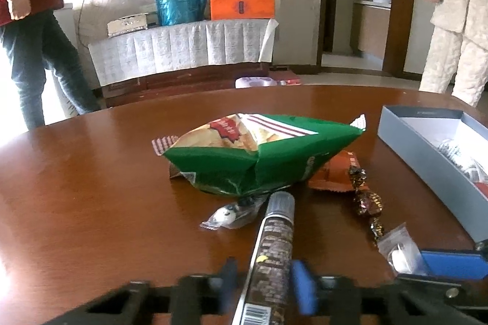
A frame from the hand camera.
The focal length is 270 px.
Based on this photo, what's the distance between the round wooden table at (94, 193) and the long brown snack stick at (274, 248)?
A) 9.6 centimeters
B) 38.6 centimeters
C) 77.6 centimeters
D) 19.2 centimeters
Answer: D
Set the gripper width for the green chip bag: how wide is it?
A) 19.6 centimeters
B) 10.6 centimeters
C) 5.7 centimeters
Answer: C
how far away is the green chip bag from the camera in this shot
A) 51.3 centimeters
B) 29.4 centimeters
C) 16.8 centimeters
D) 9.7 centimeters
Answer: C
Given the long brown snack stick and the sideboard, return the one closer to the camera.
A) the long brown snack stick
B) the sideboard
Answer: A
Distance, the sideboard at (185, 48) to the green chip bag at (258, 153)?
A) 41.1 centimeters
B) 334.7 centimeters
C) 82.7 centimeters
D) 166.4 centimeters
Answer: D
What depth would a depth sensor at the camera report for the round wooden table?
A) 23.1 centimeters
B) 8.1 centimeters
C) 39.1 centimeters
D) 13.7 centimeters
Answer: A
